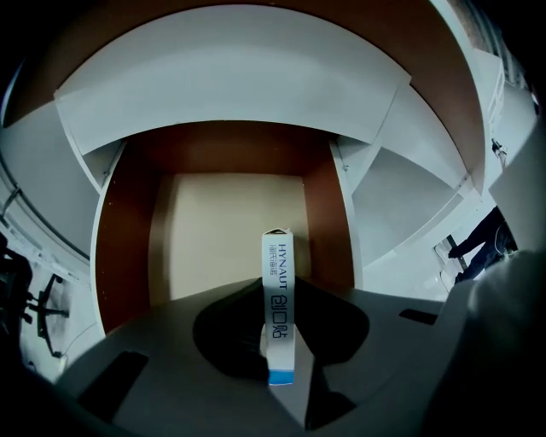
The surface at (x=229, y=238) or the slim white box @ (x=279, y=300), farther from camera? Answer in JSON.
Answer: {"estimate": "surface at (x=229, y=238)"}
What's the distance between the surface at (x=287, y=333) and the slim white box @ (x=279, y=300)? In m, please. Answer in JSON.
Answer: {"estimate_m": 0.032}
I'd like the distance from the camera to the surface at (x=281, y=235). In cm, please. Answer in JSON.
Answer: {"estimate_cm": 9.4}
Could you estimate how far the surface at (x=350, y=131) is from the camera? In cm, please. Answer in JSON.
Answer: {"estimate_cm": 9.1}
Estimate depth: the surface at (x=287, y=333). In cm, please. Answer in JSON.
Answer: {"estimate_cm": 8.1}
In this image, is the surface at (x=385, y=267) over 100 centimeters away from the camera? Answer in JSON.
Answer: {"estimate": false}
